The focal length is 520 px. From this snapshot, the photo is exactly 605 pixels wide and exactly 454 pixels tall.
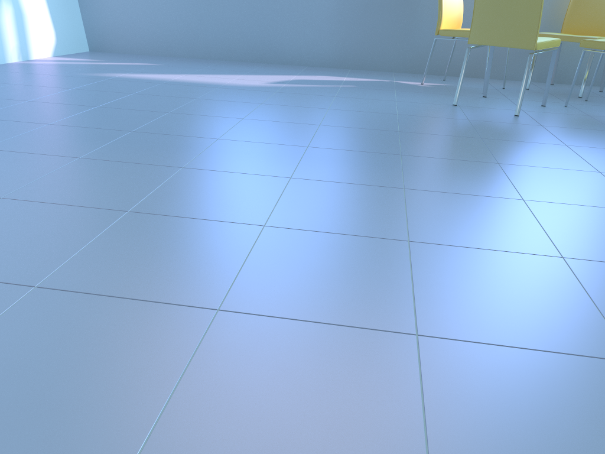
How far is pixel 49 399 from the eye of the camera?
718 mm

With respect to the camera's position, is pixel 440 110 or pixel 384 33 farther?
pixel 384 33

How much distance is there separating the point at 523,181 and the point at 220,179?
3.25ft

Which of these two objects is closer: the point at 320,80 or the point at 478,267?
the point at 478,267

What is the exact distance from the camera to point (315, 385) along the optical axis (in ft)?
2.53

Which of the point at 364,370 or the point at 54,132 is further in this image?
the point at 54,132

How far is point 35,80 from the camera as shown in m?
3.07

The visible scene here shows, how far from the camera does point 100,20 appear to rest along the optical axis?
4432 millimetres

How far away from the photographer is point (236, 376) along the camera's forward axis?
779 mm

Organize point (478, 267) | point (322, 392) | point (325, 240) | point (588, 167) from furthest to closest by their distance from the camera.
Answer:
point (588, 167) → point (325, 240) → point (478, 267) → point (322, 392)

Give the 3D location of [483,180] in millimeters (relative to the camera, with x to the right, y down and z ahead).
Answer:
(594, -152, 1719)

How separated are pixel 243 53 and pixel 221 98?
1.71 metres

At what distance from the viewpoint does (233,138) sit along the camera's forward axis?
2.07 metres

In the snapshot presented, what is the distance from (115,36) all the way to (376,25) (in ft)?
7.22

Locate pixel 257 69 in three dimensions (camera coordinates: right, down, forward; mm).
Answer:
(-345, -1201, 3997)

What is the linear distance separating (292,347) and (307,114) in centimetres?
186

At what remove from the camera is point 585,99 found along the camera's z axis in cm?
345

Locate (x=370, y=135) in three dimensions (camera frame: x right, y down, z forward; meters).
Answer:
(0.29, -0.39, 2.22)

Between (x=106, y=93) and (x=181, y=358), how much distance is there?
7.68ft

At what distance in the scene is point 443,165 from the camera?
1854 mm

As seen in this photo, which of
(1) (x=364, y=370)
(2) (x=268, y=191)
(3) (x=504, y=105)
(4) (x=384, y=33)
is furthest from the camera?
(4) (x=384, y=33)

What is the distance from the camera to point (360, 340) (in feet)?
2.88

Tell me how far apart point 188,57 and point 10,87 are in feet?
6.10
